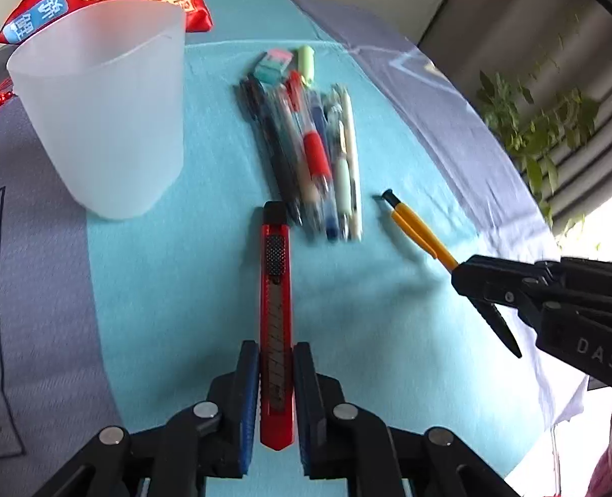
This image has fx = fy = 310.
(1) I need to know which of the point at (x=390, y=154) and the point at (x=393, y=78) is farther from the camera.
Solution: The point at (x=393, y=78)
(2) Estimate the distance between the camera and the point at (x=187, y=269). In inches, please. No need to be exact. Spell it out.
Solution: Six inches
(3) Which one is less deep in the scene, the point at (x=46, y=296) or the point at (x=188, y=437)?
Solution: The point at (x=188, y=437)
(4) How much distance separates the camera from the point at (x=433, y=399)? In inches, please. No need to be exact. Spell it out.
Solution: Six inches
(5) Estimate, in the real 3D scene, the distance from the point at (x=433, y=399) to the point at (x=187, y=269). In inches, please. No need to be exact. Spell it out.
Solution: Six inches
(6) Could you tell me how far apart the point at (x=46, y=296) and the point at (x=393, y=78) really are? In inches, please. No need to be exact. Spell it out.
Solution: Fourteen inches
